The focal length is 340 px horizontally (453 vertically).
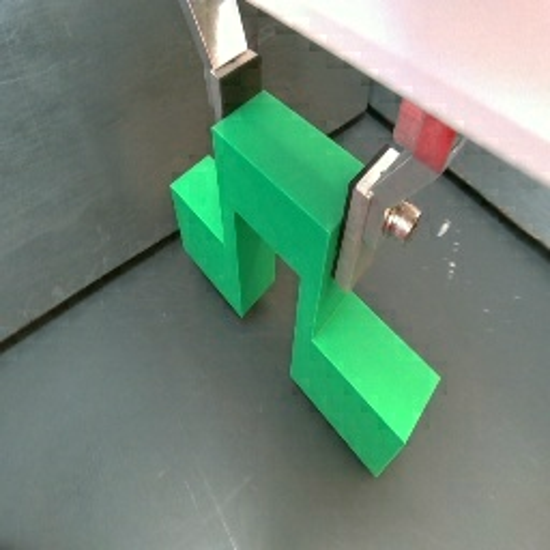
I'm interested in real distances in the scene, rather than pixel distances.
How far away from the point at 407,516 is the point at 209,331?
0.137m

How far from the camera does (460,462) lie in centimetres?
18.0

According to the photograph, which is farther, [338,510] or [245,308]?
[245,308]

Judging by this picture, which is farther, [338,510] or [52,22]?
[52,22]

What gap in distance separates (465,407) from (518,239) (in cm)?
12.5

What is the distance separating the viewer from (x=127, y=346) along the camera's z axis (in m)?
0.218

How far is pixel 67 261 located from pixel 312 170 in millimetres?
177

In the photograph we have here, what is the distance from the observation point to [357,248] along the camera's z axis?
121 millimetres

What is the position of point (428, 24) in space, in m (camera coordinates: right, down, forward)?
(0.030, -0.035, 0.062)

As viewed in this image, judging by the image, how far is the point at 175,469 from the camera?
0.597 feet

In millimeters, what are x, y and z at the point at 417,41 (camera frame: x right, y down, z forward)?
(29, -34, 65)

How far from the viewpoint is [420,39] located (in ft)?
0.211

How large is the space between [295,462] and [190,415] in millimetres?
64

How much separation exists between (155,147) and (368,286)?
17.0 centimetres

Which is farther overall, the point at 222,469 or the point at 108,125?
the point at 108,125

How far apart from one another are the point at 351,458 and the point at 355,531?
27 millimetres

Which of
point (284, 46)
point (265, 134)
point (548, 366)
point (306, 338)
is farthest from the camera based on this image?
point (284, 46)

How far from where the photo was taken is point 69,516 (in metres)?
0.172

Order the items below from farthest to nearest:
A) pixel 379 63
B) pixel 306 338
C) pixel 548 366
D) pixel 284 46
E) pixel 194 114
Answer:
pixel 284 46 > pixel 194 114 > pixel 548 366 > pixel 306 338 > pixel 379 63

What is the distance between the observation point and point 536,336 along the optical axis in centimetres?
21.6

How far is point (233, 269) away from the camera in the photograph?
201 mm

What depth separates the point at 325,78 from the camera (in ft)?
0.977

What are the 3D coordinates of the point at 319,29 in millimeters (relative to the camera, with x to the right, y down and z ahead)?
(12, -44, 78)
